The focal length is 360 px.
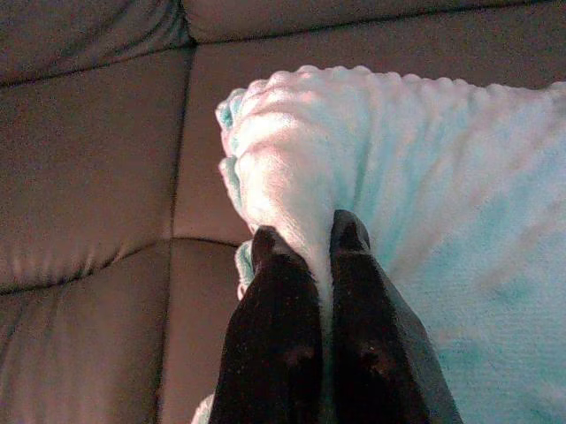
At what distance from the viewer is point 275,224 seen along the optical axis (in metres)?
0.080

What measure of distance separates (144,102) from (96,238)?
0.582 feet

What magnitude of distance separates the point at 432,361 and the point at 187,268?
298mm

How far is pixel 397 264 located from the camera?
0.350ft

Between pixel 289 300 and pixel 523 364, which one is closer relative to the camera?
pixel 289 300

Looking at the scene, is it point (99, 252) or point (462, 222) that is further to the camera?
point (99, 252)

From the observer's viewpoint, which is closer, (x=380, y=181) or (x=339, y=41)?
(x=380, y=181)

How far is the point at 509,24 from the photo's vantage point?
0.386 metres

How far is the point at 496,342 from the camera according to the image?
0.283 feet

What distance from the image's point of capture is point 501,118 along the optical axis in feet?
0.448

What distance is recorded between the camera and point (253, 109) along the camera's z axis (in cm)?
13.3

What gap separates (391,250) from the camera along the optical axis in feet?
0.358

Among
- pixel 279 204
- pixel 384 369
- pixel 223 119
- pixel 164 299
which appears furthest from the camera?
pixel 164 299

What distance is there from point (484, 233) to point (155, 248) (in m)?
0.309

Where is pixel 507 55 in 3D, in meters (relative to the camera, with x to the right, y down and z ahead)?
(0.225, -0.161, 0.363)

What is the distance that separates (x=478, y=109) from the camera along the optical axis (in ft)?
0.458

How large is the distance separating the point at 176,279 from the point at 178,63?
0.295 metres

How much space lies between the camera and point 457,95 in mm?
141

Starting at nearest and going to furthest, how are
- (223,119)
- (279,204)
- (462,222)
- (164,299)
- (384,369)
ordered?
(384,369)
(279,204)
(462,222)
(223,119)
(164,299)

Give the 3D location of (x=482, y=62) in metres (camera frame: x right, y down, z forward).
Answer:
(0.200, -0.154, 0.364)

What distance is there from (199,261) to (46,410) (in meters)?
0.166

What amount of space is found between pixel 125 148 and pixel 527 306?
0.405 metres

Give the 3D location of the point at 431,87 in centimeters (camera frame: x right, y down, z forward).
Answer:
(5.8, -5.1, 14.4)
